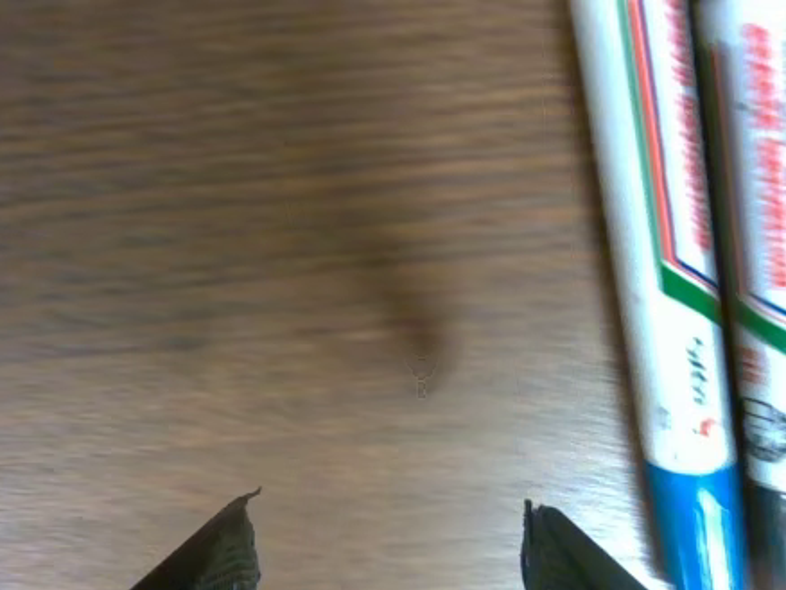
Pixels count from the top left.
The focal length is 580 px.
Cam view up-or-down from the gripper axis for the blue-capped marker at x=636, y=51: up
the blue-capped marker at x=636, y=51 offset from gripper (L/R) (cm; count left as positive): -4.3
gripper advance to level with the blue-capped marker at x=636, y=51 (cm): 4.2
